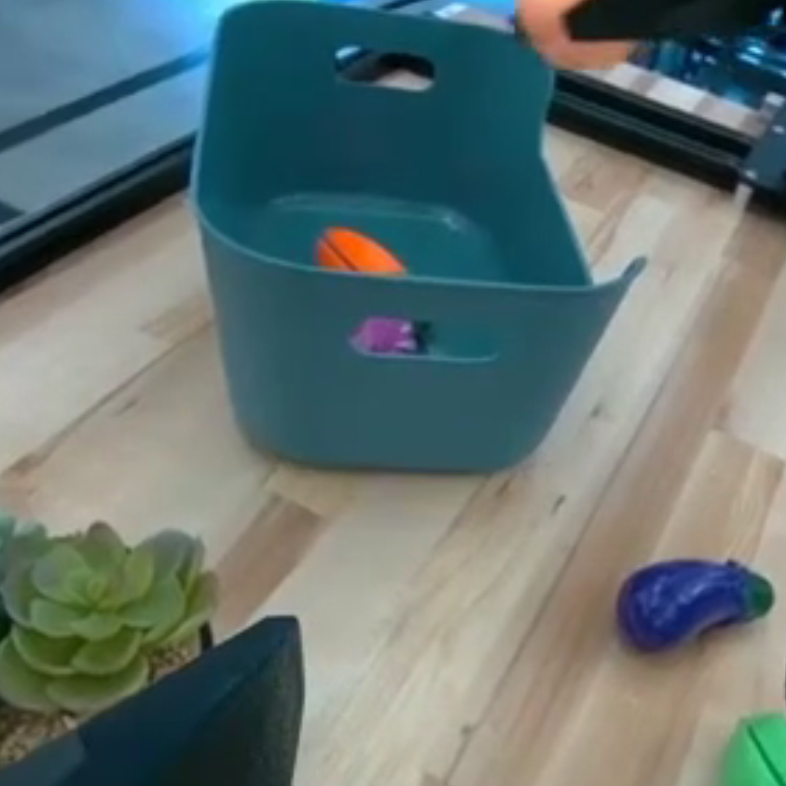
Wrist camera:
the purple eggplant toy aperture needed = 3.0cm.
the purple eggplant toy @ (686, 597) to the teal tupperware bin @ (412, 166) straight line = 34.4cm.
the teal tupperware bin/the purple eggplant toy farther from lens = The teal tupperware bin.
